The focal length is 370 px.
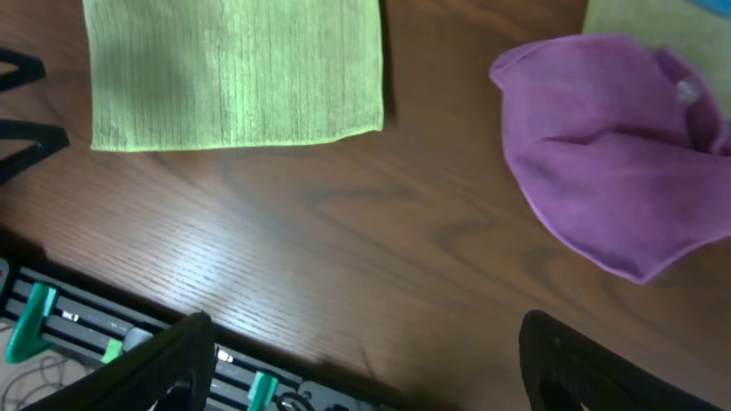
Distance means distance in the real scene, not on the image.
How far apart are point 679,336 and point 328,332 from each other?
35.7cm

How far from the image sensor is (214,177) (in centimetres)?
37.7

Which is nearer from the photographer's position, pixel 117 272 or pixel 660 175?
pixel 660 175

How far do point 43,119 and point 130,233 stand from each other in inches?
5.79

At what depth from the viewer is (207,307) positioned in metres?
0.378

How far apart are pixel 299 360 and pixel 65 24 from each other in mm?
418

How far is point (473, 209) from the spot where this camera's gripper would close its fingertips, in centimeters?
30.3

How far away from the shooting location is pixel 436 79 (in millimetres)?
373

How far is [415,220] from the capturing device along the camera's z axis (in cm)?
37.5

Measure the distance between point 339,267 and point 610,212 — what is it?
0.271 metres

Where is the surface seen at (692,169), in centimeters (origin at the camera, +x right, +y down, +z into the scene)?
(28.5, -3.0, 31.6)

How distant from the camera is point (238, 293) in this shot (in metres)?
0.378

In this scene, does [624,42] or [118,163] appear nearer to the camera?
[624,42]

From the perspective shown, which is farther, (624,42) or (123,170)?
(123,170)

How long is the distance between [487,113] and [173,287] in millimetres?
366

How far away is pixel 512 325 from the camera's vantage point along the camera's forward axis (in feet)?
1.232

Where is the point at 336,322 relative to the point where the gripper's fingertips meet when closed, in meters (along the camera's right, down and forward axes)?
(-0.026, 0.086, 0.283)

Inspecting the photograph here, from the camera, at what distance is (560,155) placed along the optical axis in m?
0.355

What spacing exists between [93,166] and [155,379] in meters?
0.396

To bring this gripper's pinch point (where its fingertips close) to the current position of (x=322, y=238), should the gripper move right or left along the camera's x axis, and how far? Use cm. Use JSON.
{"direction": "left", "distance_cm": 4.0}

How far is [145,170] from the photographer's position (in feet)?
1.238

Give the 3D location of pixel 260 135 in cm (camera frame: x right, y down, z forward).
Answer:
(-10.2, -6.9, 37.4)

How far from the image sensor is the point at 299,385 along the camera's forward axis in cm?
35.7

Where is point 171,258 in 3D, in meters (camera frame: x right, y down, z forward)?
(-0.195, 0.056, 0.378)

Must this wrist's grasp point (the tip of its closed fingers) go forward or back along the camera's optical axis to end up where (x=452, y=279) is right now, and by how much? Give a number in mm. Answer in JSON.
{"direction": "forward", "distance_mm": 281}
